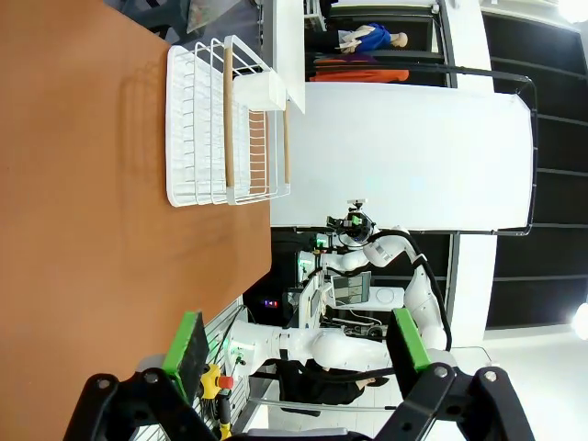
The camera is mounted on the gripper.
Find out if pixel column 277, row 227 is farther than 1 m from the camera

yes

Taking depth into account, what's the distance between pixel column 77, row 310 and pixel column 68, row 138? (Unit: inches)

Straight line: 9 in.

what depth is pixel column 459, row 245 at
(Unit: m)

The camera is 3.45 m from pixel column 459, row 245.

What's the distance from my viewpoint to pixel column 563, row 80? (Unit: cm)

About 299 cm from the camera.

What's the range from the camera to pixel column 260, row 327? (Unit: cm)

It's about 110 cm away.

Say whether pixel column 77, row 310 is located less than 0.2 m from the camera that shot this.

no

